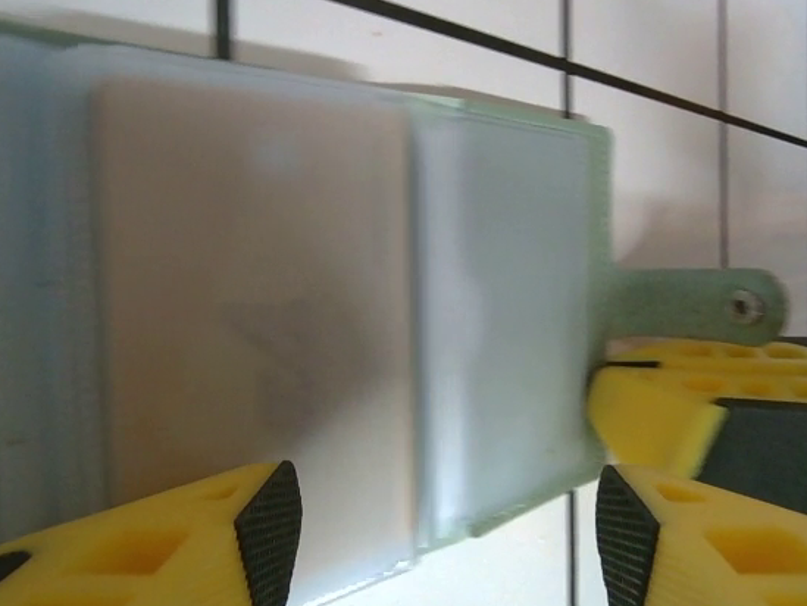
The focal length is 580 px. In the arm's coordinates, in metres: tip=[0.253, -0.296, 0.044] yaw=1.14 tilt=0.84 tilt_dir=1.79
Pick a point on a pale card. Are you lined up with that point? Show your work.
Pale card: pixel (252, 306)
Going straight down, the gripper lands at: (357, 453)
Error right in the image: about -0.021 m
Error up in the image: about 0.030 m
Image right, in the arm's axes = (cos(yaw), sin(yaw)) = (cos(1.14), sin(1.14)) = (0.418, 0.909)
Image up, in the arm's axes = (-sin(yaw), cos(yaw)) = (-0.909, 0.418)
Move = error right * image right + error up * image up = -0.021 * (0.418, 0.909) + 0.030 * (-0.909, 0.418) = (-0.036, -0.007) m
Goal = tip + move = (0.253, -0.296) + (-0.036, -0.007) = (0.217, -0.303) m
Distance to move = sqrt((-0.036)^2 + (-0.007)^2) = 0.037 m
Lined up (within 0.02 m)? 0.037 >= 0.02, so no
